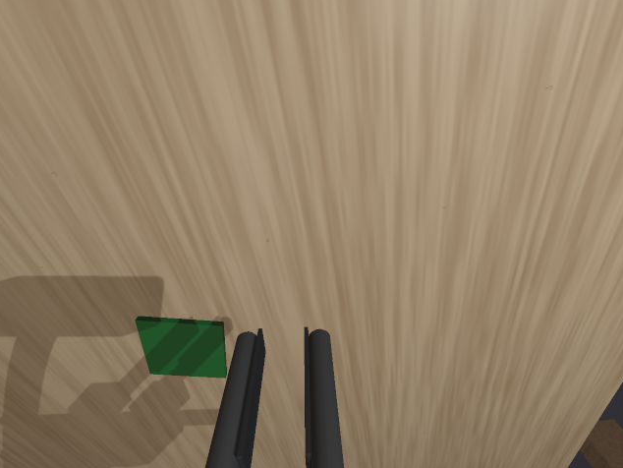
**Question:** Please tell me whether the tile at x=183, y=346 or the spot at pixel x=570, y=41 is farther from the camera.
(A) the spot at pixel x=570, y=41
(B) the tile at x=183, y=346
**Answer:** B

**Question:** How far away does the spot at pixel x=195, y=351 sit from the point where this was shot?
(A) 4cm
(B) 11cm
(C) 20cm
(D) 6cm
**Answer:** C

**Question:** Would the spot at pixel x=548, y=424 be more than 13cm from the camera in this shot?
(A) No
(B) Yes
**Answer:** B

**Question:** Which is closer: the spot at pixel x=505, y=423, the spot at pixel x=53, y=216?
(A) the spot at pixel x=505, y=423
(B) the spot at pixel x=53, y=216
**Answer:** B

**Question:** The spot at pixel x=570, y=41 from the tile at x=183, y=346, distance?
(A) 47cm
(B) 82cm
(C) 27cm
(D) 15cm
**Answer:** C

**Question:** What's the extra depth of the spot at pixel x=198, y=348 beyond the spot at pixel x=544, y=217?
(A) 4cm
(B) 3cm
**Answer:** A

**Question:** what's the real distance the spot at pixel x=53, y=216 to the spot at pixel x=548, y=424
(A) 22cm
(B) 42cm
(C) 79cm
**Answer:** B

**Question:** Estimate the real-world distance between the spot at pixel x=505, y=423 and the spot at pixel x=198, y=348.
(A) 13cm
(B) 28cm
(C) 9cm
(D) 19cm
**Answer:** B

